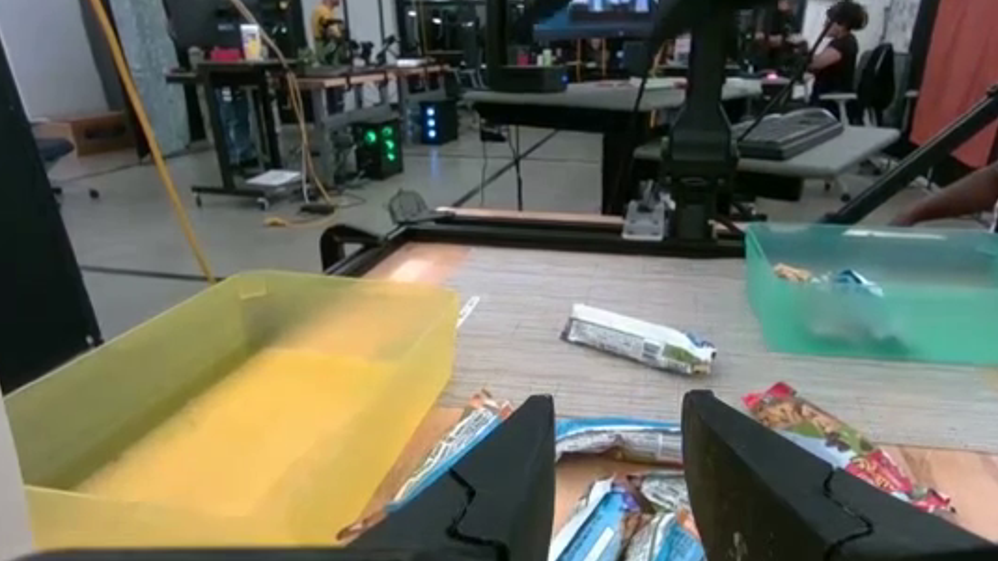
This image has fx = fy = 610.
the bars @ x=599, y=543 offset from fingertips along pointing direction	136 millimetres.
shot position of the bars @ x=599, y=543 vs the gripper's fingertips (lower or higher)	Lower.
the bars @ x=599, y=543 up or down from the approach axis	Down.
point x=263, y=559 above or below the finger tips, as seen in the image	Below.
